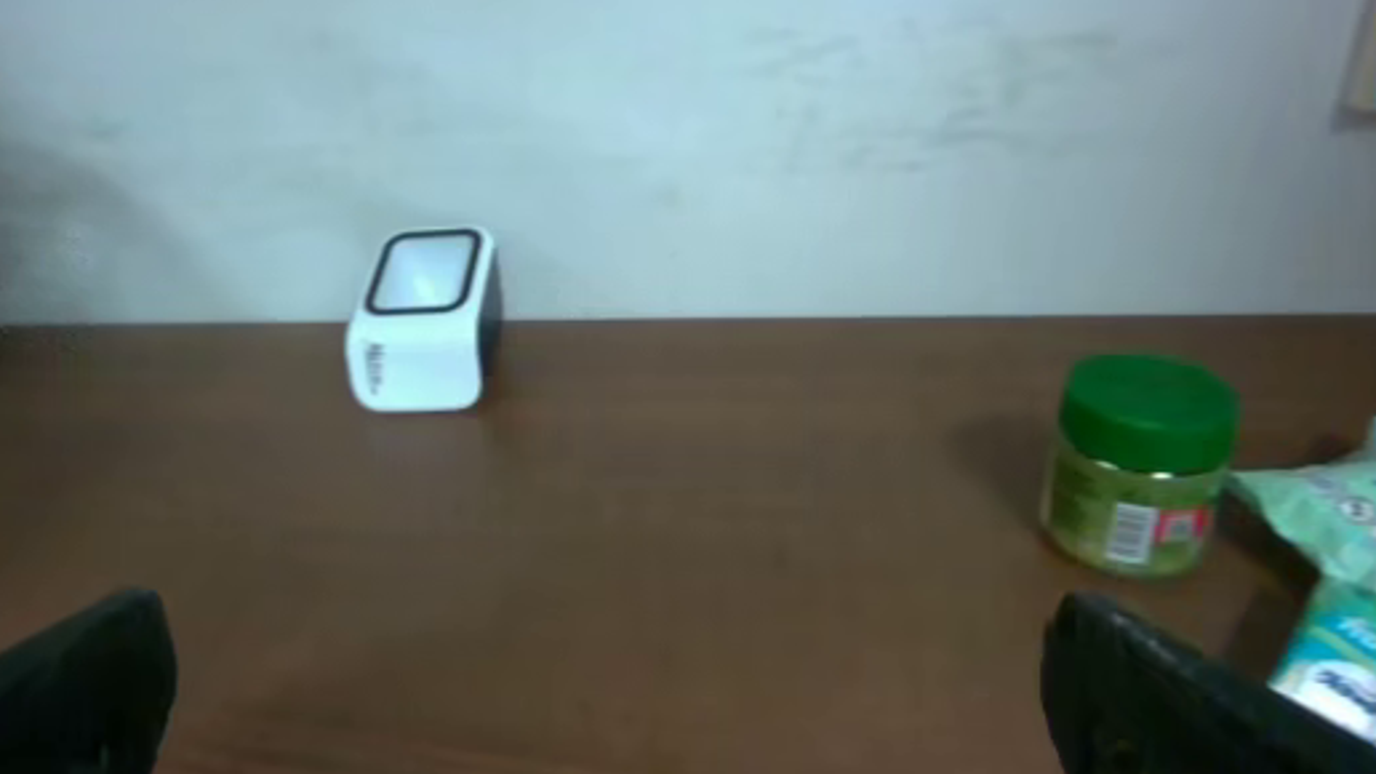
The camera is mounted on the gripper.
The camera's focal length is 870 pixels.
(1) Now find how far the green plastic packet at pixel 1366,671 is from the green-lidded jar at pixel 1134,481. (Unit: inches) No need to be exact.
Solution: 4 in
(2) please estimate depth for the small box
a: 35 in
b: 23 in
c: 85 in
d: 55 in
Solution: b
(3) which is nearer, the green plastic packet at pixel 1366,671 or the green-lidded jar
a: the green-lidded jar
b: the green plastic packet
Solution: b
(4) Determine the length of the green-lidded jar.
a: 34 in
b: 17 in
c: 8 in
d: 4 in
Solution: d
